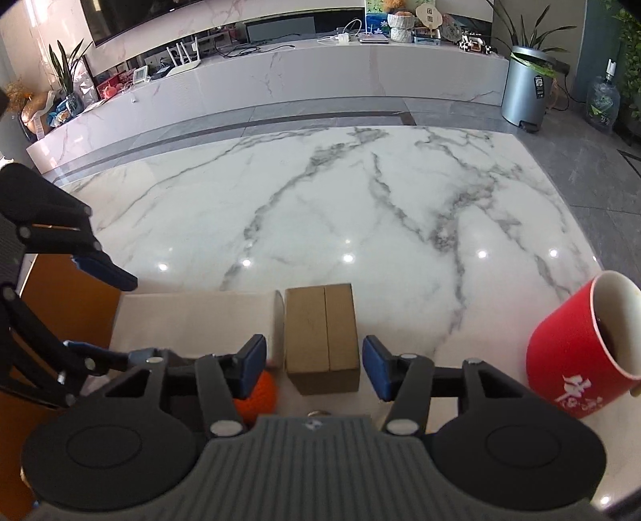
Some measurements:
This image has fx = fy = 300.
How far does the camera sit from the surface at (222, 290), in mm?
266 mm
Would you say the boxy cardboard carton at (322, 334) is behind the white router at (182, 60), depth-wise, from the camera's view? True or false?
false
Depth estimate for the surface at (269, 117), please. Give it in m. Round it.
1.33 m
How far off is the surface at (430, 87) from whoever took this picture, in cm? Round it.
128 cm
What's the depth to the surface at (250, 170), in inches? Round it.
15 in
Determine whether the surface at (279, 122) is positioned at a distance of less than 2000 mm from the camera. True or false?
true
